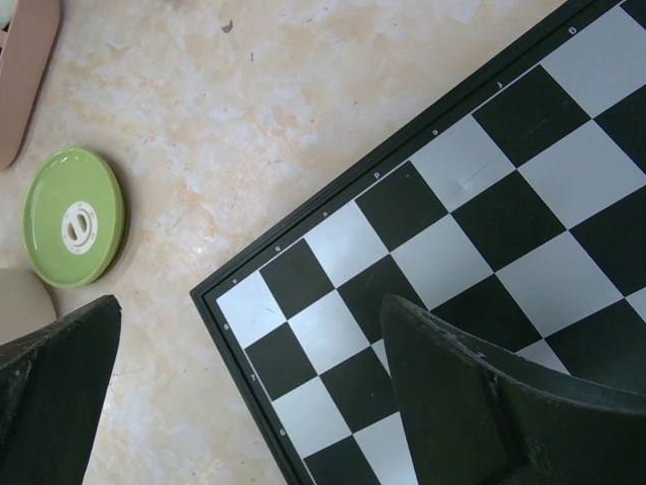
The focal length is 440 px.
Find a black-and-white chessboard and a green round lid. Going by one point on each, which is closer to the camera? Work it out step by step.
Black-and-white chessboard: at (506, 216), depth ≈ 20.6 cm
Green round lid: at (75, 204), depth ≈ 35.9 cm
Comparison: 20.6 < 35.9
Closer to the camera: black-and-white chessboard
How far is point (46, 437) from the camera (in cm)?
9.6
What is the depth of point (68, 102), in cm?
38.4
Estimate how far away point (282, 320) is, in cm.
25.8
